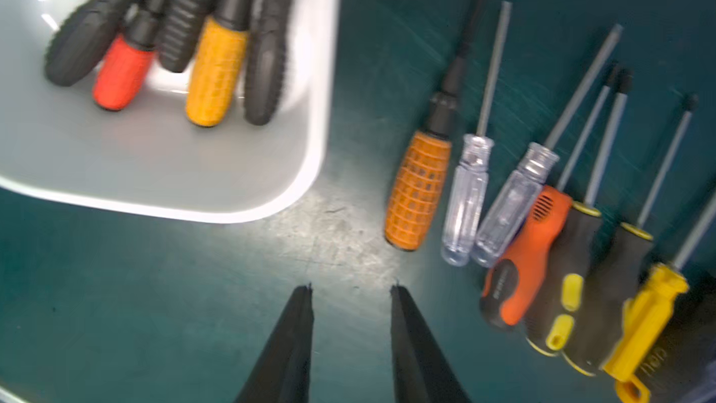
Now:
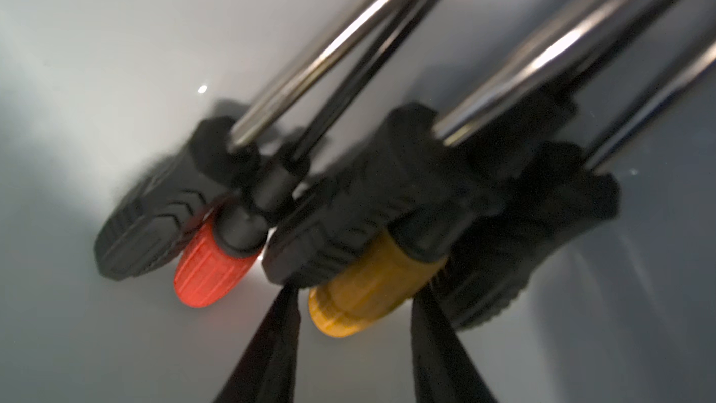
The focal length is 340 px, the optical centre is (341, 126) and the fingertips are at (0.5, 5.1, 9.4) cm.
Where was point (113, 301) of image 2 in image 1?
[55, 113]
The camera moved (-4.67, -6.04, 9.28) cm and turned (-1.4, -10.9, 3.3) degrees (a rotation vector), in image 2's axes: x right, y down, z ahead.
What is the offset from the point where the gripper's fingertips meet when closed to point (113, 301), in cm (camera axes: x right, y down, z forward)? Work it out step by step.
Match in image 1: (55, 113)
Lens distortion: small
With the camera's turn undone = (55, 113) rotated by (1.4, 10.9, -3.3) degrees = (151, 120)
Shift in y = 120 - 301 = -181 px
Pixels from centre = 120 - 126 = -6 px
Depth = (focal length * move down - pixels from centre * move ahead) / shift = (340 * (-6.04) - (-6) * 9.28) / (-181) = (-2053.6 - (-55.68)) / (-181) = -1997.92 / (-181) = 11.0 cm
Right of the camera ≈ -7.4 cm
Down from the camera ≈ 5.3 cm
Offset = (right, down, depth) - fingertips = (-7.4, 5.3, 11.0) - (0.5, 5.1, 9.4) = (-7.9, 0.2, 1.6) cm
Is that point where the fingertips would close? no
